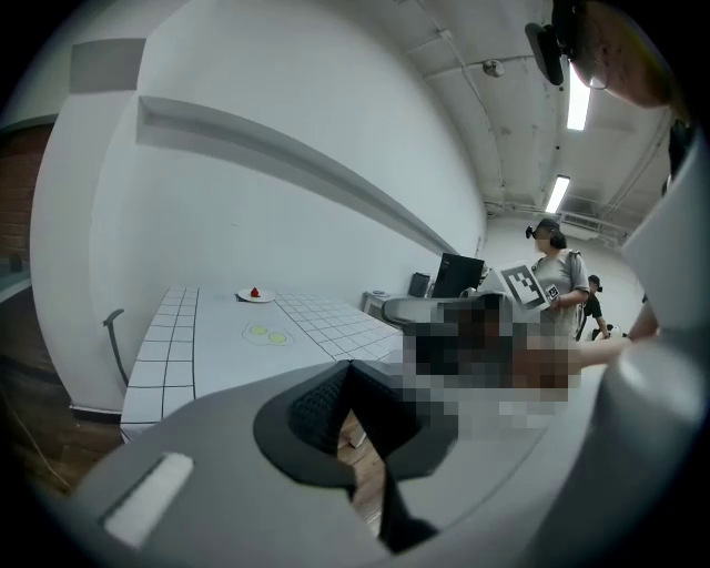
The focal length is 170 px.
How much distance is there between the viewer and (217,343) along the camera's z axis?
323 millimetres

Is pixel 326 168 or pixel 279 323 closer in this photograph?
pixel 279 323

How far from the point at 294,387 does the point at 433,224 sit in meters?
1.818

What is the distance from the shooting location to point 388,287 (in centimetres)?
148.9

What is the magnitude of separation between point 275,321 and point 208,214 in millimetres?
571

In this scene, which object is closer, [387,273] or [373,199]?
[373,199]

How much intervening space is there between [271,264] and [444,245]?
6.530ft

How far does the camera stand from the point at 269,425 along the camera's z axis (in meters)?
0.044

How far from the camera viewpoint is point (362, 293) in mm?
1297

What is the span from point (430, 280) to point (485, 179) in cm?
263.4

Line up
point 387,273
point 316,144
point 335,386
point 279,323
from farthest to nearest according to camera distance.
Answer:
point 387,273 → point 316,144 → point 279,323 → point 335,386

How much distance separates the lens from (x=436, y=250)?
193.2 cm

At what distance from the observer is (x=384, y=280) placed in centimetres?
142.6

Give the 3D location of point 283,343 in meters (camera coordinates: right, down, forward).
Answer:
(-0.192, 0.163, 0.418)

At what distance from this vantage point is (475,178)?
2243 millimetres

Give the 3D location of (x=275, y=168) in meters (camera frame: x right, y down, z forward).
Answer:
(-0.392, -0.573, 0.690)

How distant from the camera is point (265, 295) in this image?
0.734 m
